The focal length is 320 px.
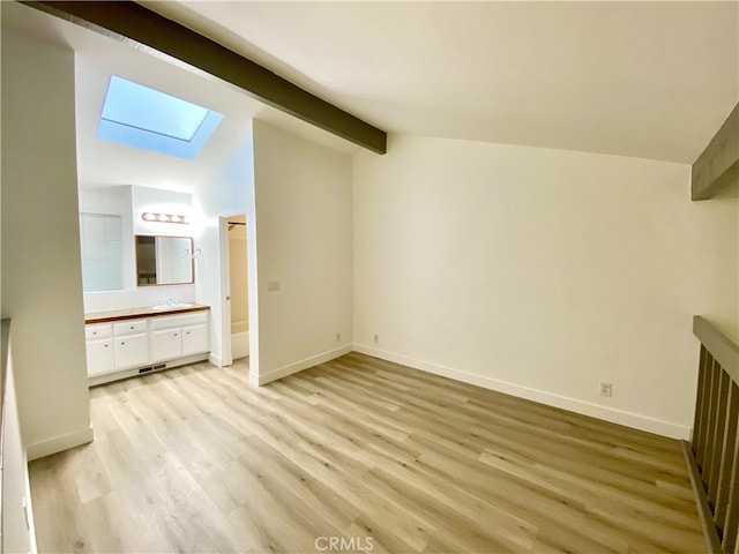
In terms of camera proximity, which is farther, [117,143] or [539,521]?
[117,143]

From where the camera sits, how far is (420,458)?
2.36 meters

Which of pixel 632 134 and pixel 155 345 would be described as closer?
pixel 632 134

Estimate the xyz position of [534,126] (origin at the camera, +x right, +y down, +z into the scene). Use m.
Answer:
(1.32, -1.21, 2.53)

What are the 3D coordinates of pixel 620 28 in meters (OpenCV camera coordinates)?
(0.94, -0.93, 1.18)

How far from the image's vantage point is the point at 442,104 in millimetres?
2508

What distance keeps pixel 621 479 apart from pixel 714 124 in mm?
2250

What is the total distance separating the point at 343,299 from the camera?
467cm

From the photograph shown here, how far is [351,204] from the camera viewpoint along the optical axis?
184 inches

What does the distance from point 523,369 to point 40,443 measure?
4.17 m

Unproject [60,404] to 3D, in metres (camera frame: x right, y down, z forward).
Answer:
(-2.37, 0.98, 2.42)

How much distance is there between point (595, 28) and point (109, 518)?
3.39 metres

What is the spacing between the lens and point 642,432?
106 inches

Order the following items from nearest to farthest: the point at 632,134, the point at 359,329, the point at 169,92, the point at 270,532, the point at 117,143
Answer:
the point at 270,532 < the point at 632,134 < the point at 169,92 < the point at 117,143 < the point at 359,329

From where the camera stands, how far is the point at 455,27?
56.8 inches

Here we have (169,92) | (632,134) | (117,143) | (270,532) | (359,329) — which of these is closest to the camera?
(270,532)

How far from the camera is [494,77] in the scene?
183 centimetres

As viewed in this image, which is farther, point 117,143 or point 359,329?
point 359,329

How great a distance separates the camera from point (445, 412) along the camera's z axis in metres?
3.02

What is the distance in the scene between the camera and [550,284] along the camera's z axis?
3129 millimetres

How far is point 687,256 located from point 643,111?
4.71ft

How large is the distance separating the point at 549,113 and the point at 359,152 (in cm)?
281

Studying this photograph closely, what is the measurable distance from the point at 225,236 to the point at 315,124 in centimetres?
198
